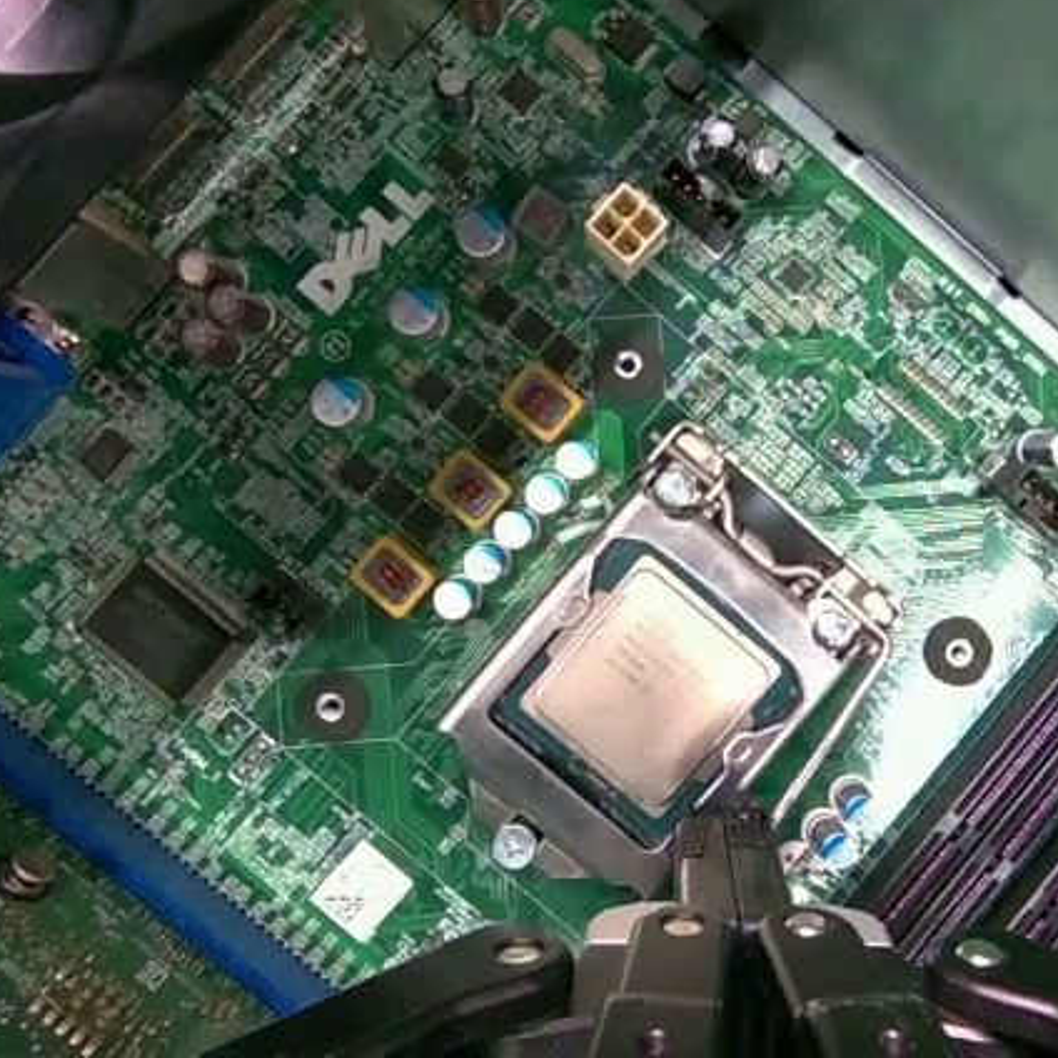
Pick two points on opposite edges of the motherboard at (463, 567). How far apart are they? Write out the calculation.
True size ≈ 16.0 cm
Edges: (190, 872), (829, 161)
Size in the image = √((829 − 190)² + (872 − 161)²) = 956 px
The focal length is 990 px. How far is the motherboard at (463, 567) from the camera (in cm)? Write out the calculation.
Depth = focal length × true size ÷ size in the image = 990 × 16.0 ÷ 956 = 16.6 cm
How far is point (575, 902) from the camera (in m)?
0.164
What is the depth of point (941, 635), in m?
0.170
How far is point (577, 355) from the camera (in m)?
0.167
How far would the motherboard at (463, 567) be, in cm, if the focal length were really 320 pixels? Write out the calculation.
Depth = focal length × true size ÷ size in the image = 320 × 16.0 ÷ 956 = 5.4 cm
